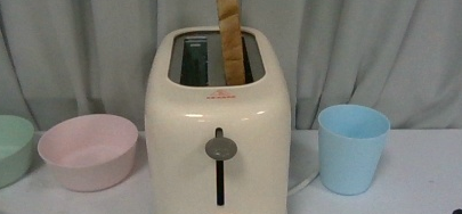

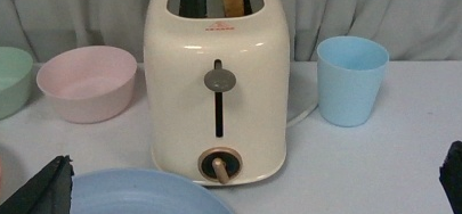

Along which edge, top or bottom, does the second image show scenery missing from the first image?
bottom
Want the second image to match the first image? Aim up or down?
up
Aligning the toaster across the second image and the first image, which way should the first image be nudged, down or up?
up
